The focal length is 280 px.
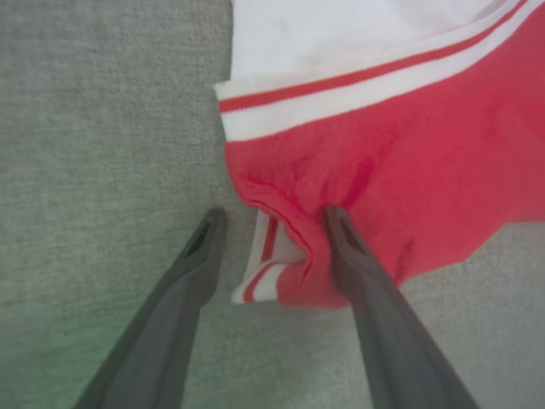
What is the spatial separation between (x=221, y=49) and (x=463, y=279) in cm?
14.4

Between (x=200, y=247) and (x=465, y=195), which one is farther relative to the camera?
(x=465, y=195)

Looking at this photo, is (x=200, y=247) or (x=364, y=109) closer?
(x=200, y=247)

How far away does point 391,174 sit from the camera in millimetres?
111

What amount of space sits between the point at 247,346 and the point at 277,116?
0.271ft

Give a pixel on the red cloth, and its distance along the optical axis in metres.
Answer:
[466,141], 0.121 metres

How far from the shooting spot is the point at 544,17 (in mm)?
128

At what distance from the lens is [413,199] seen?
114 millimetres

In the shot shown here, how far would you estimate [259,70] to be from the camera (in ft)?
0.314

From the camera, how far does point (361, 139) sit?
106 millimetres

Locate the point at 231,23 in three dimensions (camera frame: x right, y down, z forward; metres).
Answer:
(-0.014, -0.064, 0.096)

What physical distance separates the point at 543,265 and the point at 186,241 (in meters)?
0.186

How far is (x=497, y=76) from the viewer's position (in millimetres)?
122

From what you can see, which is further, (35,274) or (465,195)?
(465,195)

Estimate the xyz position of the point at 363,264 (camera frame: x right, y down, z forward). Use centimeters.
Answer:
(2.5, 1.6, 7.6)

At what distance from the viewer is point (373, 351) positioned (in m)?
0.064

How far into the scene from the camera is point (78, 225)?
0.088m

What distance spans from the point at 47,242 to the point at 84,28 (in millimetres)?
67
